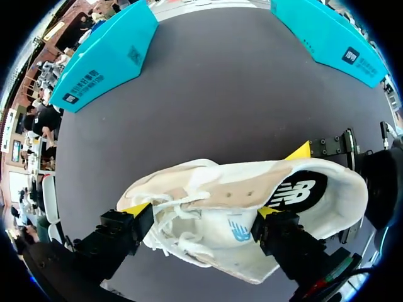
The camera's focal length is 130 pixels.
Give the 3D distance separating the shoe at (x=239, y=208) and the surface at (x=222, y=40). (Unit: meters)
0.315 m
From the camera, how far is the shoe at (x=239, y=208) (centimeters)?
8.4 cm
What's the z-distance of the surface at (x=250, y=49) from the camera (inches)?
7.6 in
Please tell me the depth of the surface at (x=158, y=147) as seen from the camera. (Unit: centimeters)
20.6 cm
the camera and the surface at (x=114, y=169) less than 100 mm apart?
Nope
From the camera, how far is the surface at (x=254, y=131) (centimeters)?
17.5 cm
